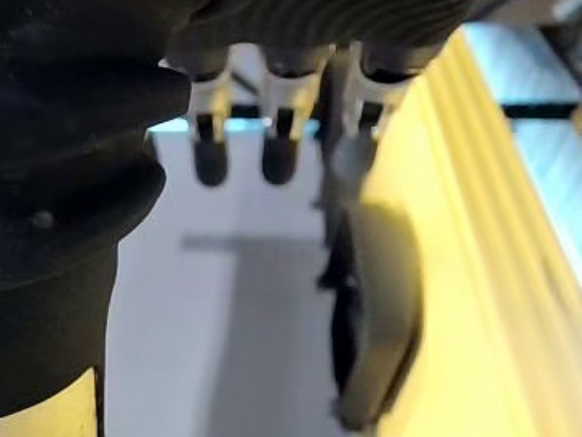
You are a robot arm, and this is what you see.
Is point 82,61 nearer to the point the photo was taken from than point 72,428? Yep
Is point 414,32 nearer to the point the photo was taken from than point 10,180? Nope
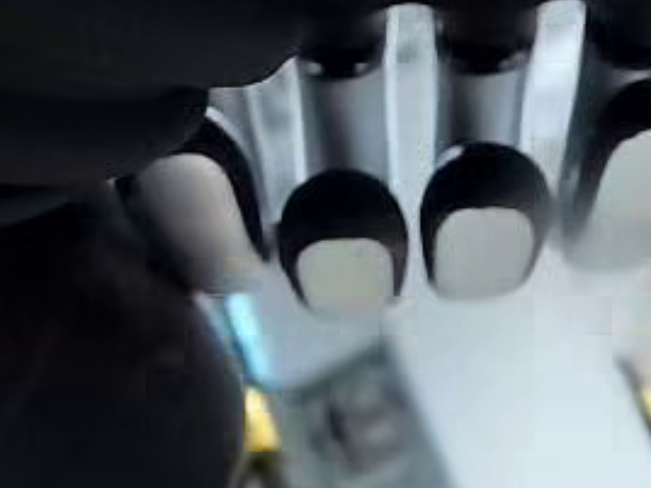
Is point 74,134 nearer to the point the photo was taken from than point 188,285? Yep
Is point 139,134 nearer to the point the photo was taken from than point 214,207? Yep
